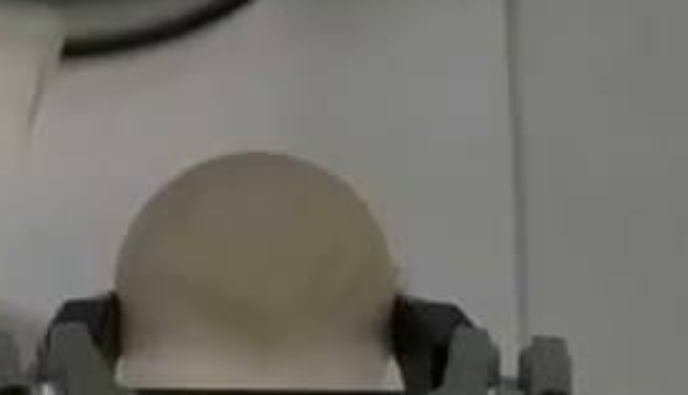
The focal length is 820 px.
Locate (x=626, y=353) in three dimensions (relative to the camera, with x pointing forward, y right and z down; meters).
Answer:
(0.501, 0.156, 0.086)

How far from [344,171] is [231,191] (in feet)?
1.05

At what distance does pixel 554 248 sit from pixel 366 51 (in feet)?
0.56

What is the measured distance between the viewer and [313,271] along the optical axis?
21.1 centimetres

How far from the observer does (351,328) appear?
0.22 metres

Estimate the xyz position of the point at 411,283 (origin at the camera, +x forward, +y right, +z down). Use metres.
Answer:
(0.544, 0.040, 0.054)

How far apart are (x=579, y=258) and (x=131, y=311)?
14.01 inches

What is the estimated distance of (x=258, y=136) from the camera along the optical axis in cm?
51.6

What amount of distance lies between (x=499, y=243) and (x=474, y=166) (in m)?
0.05

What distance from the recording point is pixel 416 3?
1.862 feet

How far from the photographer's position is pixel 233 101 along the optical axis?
20.16 inches

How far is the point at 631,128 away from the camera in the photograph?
51.9 cm

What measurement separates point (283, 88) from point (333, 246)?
12.69 inches

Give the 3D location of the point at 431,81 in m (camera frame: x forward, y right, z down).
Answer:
(0.565, 0.057, -0.080)

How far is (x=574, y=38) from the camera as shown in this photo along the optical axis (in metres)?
0.53

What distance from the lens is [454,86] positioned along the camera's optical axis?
1.874 feet

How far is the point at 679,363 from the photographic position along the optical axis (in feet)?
1.66
